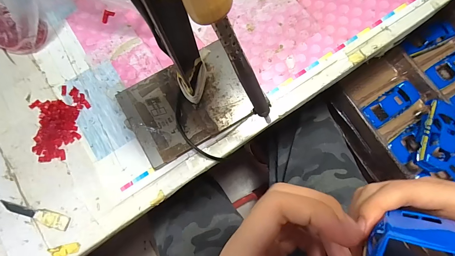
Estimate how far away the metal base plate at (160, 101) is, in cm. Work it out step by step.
Opposite edges: (131, 130), (236, 75)
Real span ≈ 13.7 cm
Span in the image = √((236 - 131)² + (130 - 75)²) = 119 px
Focal length ≈ 260 px
Distance from the camera = focal length · real span / span in the image = 260 · 13.7 / 119 = 29.9 cm
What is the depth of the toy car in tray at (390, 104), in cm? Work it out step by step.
Opposite edges: (367, 120), (415, 88)
Real span ≈ 11.4 cm
Span in the image = √((415 - 367)² + (120 - 88)²) = 58 px
Distance from the camera = focal length · real span / span in the image = 260 · 11.4 / 58 = 51.1 cm
